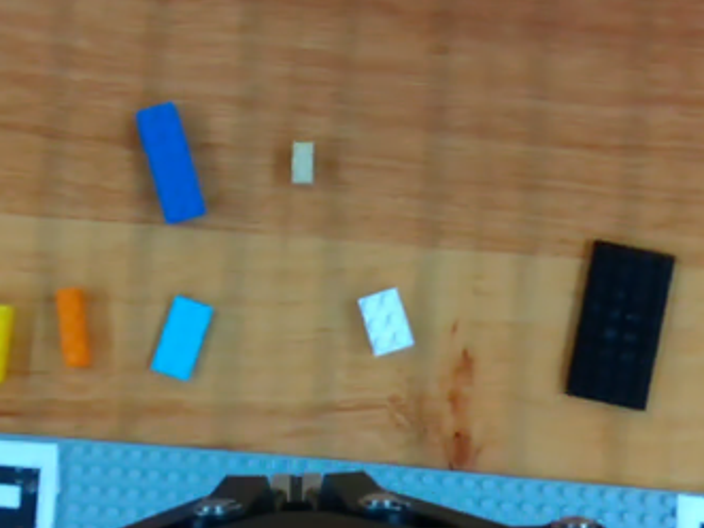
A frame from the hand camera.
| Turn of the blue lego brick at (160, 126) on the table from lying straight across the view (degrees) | 74 degrees |
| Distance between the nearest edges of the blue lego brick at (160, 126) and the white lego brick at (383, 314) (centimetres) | 7.4 centimetres |
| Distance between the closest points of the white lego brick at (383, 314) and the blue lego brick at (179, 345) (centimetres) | 6.1 centimetres |
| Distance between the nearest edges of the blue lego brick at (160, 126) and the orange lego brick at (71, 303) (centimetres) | 4.7 centimetres |
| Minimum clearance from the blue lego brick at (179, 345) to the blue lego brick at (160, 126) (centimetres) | 3.0 centimetres |
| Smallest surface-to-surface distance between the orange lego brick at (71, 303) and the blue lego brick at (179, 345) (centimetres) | 2.6 centimetres |
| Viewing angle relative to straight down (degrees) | 0 degrees |
